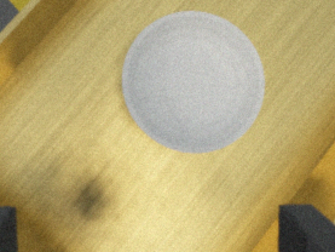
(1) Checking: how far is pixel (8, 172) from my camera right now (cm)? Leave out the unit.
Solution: 21.7
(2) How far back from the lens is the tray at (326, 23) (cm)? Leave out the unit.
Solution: 24.6
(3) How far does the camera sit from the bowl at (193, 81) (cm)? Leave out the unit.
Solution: 22.9
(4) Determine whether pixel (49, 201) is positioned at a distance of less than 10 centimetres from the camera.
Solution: no
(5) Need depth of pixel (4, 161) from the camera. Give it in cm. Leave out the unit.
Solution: 21.7
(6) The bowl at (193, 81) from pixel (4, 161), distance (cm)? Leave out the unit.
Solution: 11.2
